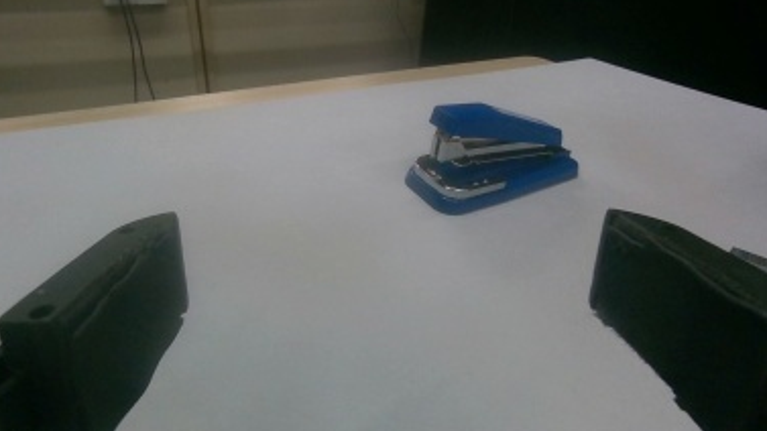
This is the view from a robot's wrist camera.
required jaw opening for the stapler at (497, 157): 3 inches
the stapler at (497, 157) len: 5 inches
depth of the stapler at (497, 157): 12 inches
